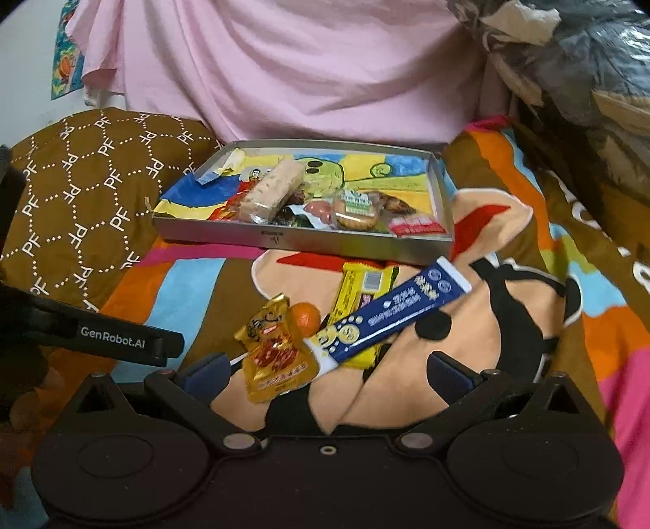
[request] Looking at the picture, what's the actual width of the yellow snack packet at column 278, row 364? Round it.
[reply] About 6 cm.
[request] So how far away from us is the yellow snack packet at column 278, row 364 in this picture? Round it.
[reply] About 24 cm.
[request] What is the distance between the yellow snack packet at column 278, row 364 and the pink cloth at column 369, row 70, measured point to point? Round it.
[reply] About 51 cm.
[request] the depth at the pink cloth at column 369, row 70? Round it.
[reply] About 45 cm.
